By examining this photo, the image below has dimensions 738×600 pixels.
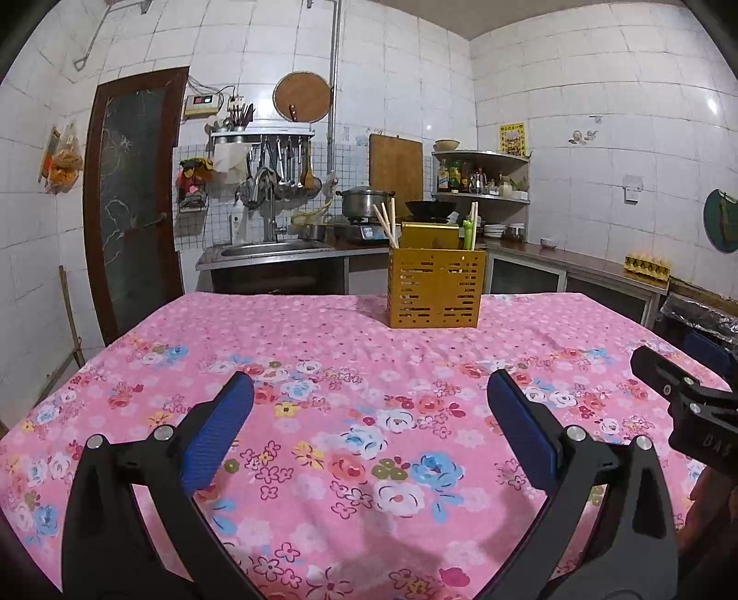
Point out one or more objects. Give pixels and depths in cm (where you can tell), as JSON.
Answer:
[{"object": "utensil holder", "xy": [436, 288], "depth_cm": 44.3}, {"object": "sink", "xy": [272, 249]}]

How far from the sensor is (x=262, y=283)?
44.67 inches

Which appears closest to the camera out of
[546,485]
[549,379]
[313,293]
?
[546,485]

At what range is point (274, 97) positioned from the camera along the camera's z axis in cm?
131.7

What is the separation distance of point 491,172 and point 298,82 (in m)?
1.508

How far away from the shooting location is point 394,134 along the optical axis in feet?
5.764

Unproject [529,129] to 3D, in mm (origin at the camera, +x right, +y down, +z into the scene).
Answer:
(1215, -1247, 1644)

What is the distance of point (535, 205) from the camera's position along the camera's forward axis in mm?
1773

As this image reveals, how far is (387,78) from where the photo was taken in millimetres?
1603

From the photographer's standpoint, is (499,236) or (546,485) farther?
(499,236)

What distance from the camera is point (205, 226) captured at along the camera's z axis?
1377mm

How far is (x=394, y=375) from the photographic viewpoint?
32.2 cm

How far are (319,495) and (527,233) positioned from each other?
219.7 centimetres

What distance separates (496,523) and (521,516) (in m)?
0.020

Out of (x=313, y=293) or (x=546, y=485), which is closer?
(x=546, y=485)

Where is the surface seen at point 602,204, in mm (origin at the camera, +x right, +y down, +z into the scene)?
(1494, -574, 1296)

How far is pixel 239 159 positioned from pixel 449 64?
1.946m

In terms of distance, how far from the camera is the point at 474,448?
0.675 ft
